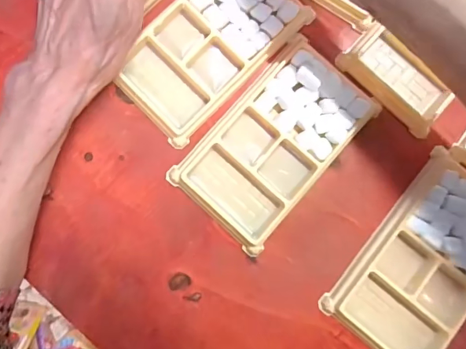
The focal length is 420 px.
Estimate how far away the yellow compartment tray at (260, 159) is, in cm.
28.7
